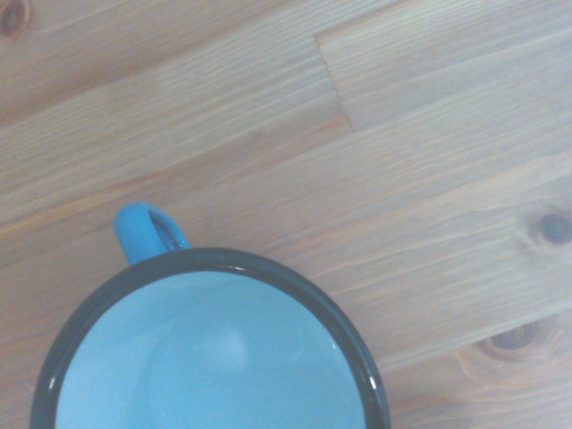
[INFO] Euclidean distance the surface at (281, 44) to the wooden table at (429, 134): 7 cm
[INFO] distance from camera to the wooden table at (429, 134): 22 cm
[INFO] camera range to the surface at (131, 46): 24 cm
[INFO] depth reading for the surface at (98, 273): 22 cm
[INFO] depth at the surface at (520, 328): 20 cm
[INFO] camera depth of the surface at (281, 44): 23 cm
[INFO] Euclidean distance the surface at (98, 273) to the surface at (520, 328): 17 cm
[INFO] the surface at (113, 169) observed depth: 23 cm
